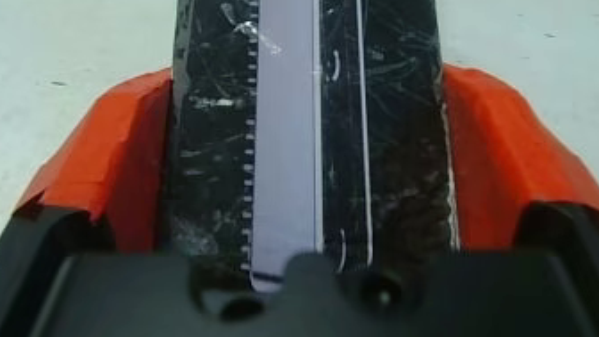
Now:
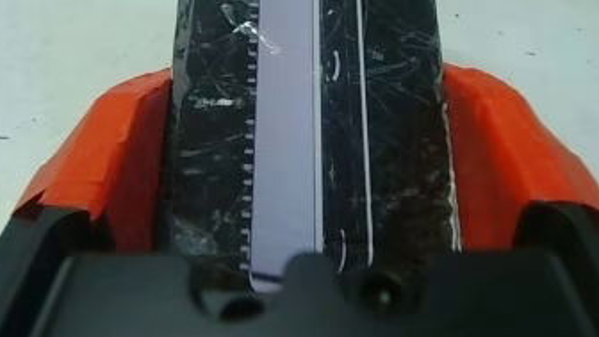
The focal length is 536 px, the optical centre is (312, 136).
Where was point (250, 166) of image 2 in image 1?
moved
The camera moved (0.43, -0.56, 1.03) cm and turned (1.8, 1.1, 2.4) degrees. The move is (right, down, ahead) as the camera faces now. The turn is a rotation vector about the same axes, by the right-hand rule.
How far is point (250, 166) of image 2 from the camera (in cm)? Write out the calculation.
In image 1: it moved, so can't triangulate
Depth ≈ 10.7 cm
